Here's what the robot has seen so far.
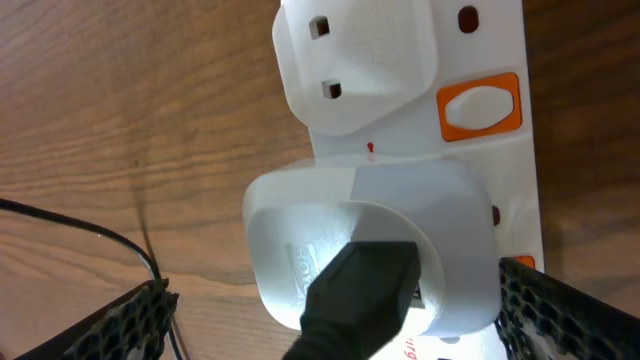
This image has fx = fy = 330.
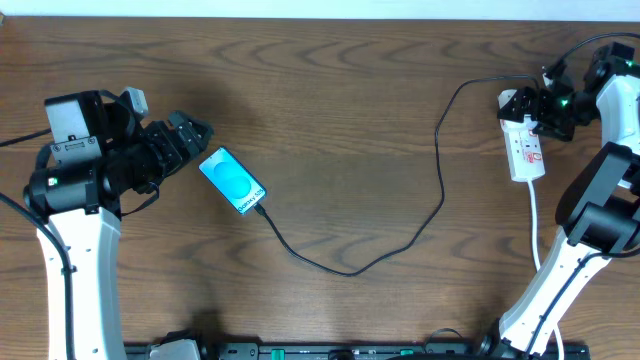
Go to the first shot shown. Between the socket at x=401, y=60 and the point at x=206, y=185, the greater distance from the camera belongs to the point at x=206, y=185.
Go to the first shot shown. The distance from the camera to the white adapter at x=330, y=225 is 8 centimeters.
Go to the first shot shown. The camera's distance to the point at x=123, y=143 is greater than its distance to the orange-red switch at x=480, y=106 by 10 centimeters.
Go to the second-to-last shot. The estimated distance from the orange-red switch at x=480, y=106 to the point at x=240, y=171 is 11 centimeters.
